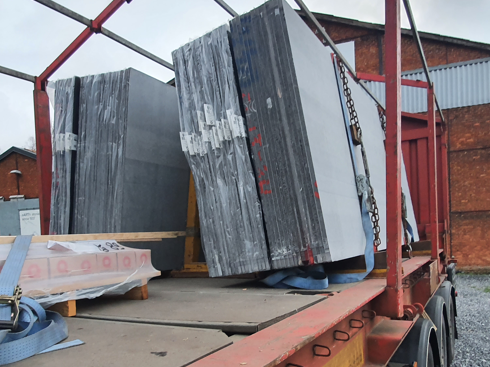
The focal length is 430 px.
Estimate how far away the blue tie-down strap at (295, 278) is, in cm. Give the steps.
Opposite edges: (262, 279), (328, 280)
Real size ≈ 38.2 cm
Size in pixels = sqrt((328 - 262)^2 + (280 - 279)^2) = 66 px
Distance = focal length * real size / size in pixels = 430 * 38.2 / 66 = 248.9 cm
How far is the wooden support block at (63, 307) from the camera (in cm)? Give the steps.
Opposite edges: (47, 308), (76, 307)
Real size ≈ 12.4 cm
Size in pixels = sqrt((76 - 47)^2 + (308 - 307)^2) = 29 px
Distance = focal length * real size / size in pixels = 430 * 12.4 / 29 = 183.9 cm
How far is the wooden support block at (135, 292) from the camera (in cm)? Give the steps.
Opposite edges: (123, 294), (148, 291)
Real size ≈ 13.0 cm
Size in pixels = sqrt((148 - 123)^2 + (294 - 291)^2) = 25 px
Distance = focal length * real size / size in pixels = 430 * 13.0 / 25 = 223.6 cm
